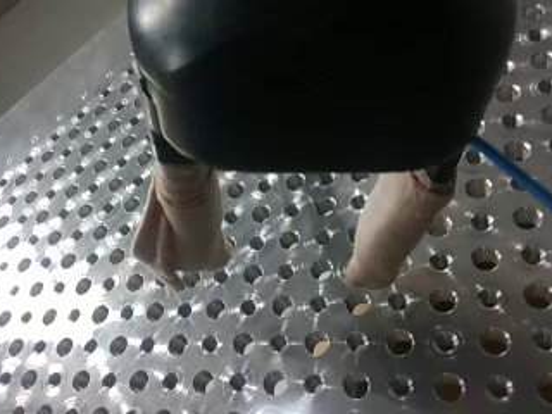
**What's the camera's distance to the spot at (294, 268) (centimeters)?**
From the lens, the spot at (294, 268) is about 20 cm away.

**camera to the spot at (499, 225) distance pls
Answer in centimeters.**
The depth of the spot at (499, 225) is 18 cm.

**Where along the depth axis is the spot at (68, 26), counting from the camera (centimeters)?**
In camera coordinates, the spot at (68, 26) has a depth of 186 cm.

**If I'm looking through this camera, how far away is the spot at (509, 282) (centimeters)?**
The distance from the camera to the spot at (509, 282) is 17 cm.

**Tell me which of the spot at (328, 361) and the spot at (45, 144) is more distant from the lens.**
For the spot at (328, 361) versus the spot at (45, 144), the deeper object is the spot at (45, 144).

**How far back from the lens is the spot at (126, 64) (centimeters)?**
The camera depth at the spot at (126, 64) is 32 cm.

